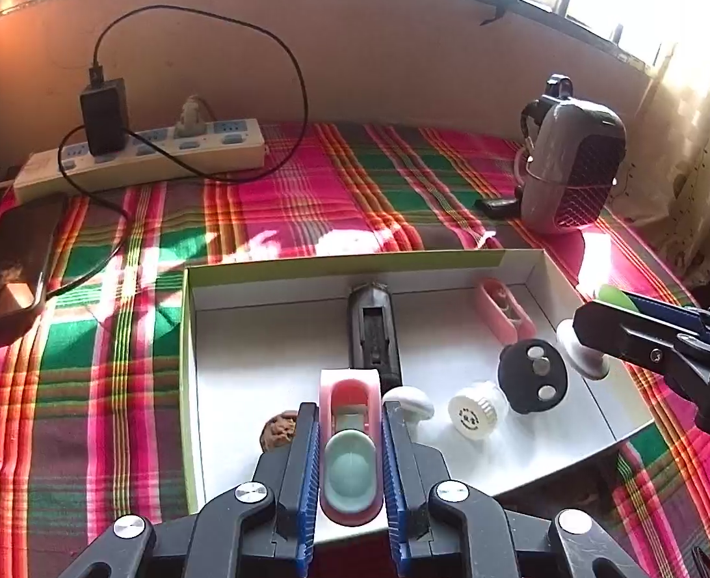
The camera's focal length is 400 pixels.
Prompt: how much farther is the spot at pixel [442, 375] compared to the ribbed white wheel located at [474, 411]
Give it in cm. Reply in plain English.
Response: 3.9 cm.

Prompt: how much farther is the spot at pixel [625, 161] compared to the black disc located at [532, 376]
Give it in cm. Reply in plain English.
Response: 41.9 cm.

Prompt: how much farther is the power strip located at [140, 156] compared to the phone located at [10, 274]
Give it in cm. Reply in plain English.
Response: 10.6 cm.

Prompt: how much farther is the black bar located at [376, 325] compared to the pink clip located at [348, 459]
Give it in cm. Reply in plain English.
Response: 11.1 cm.

